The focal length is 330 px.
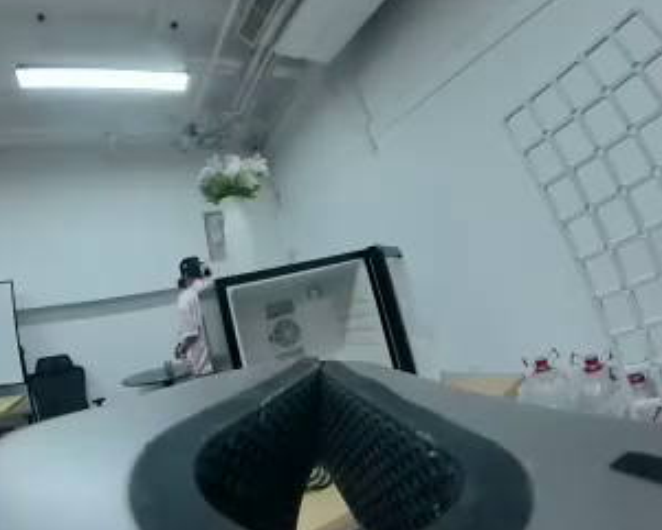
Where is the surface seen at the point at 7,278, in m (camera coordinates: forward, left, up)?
(2.294, 2.892, -0.263)

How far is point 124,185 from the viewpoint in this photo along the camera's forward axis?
2.972 meters

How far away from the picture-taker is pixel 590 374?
127.5 centimetres

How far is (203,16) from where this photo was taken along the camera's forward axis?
208.2cm

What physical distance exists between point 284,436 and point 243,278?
0.667 m

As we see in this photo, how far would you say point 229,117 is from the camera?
3.093 meters

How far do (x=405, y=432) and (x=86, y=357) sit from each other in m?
3.525

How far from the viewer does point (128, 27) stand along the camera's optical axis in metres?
1.923

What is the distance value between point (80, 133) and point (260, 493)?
3.605 m

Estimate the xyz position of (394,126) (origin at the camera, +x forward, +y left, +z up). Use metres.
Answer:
(2.237, -0.473, 0.990)

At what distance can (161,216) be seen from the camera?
10.357 ft

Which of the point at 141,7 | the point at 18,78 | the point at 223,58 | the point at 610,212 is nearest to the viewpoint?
the point at 610,212

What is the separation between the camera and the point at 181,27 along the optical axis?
211.6 centimetres

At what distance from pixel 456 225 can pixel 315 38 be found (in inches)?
64.78

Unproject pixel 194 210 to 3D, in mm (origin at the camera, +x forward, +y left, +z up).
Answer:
(3348, 1460, 557)

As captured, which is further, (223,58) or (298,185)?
(298,185)

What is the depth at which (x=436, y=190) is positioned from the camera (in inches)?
81.53

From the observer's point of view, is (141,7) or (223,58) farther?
(223,58)

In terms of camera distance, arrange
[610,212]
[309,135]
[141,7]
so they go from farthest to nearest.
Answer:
[309,135] → [141,7] → [610,212]

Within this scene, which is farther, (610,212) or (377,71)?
(377,71)

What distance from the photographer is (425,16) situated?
1.781 meters

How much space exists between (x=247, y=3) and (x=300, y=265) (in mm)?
2208

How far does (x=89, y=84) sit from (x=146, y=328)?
2240 mm
